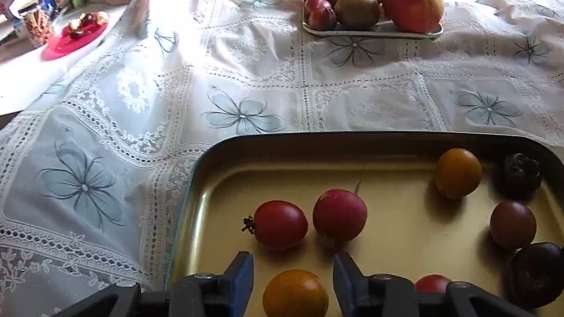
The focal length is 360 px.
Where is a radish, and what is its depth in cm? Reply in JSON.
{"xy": [339, 216], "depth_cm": 23.3}
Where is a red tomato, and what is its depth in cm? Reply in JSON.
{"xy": [281, 225], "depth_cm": 23.6}
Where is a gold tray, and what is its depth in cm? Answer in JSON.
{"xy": [197, 191], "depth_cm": 27.0}
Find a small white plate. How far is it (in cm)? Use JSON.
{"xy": [369, 31], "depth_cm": 44.1}
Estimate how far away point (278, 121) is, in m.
0.360
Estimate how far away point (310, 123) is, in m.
0.358
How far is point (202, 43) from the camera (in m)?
0.440
